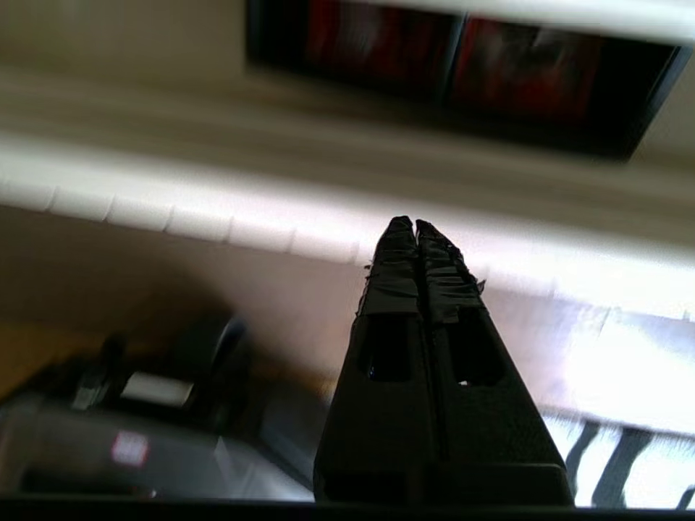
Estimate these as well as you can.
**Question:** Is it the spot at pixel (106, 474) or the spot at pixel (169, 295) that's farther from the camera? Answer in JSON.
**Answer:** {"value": "spot at pixel (169, 295)"}

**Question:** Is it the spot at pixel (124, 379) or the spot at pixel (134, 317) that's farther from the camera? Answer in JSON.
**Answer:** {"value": "spot at pixel (134, 317)"}

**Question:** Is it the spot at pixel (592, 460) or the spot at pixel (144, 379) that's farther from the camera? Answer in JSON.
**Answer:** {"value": "spot at pixel (592, 460)"}

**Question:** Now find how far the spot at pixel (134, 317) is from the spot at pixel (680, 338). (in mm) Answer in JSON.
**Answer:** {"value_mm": 758}

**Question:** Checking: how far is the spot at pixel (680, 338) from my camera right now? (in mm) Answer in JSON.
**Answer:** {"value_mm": 587}

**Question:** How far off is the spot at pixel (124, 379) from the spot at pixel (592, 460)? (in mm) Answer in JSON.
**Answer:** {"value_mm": 645}

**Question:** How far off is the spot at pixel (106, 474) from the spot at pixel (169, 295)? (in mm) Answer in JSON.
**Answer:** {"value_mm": 275}

